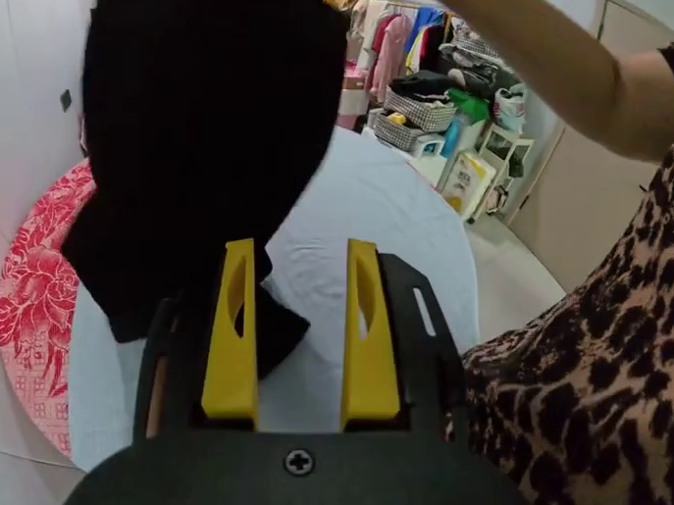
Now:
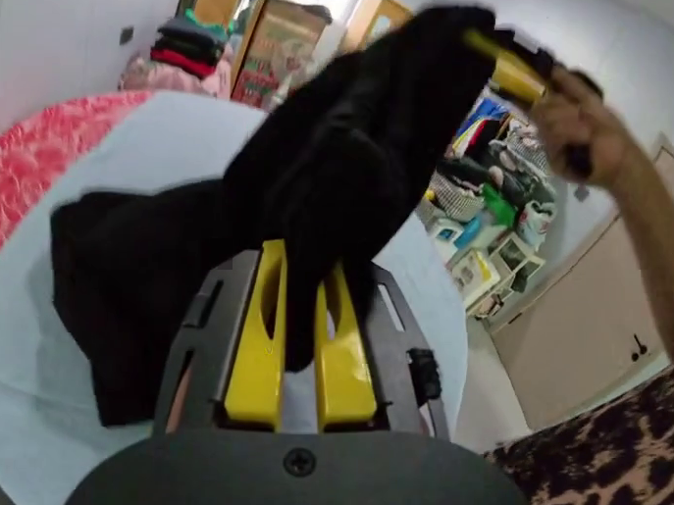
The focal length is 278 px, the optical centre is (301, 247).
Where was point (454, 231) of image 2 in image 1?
[437, 144]
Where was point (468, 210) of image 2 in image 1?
[442, 119]
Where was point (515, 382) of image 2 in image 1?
[546, 262]
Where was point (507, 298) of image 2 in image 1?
[510, 186]
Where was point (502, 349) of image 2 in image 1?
[522, 233]
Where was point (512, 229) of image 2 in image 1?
[491, 122]
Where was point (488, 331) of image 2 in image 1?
[503, 223]
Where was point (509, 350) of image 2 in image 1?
[529, 231]
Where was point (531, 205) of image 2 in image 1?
[499, 93]
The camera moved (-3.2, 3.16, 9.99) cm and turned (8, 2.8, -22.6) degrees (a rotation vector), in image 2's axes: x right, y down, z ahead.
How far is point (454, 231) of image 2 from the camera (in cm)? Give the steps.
Same point in image 1: (437, 144)
Lens distortion: too large to triangulate
Depth by eye ≈ 177.7 cm
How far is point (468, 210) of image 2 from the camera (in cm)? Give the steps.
Same point in image 1: (442, 119)
Lens distortion: too large to triangulate
Depth by eye ≈ 170.1 cm
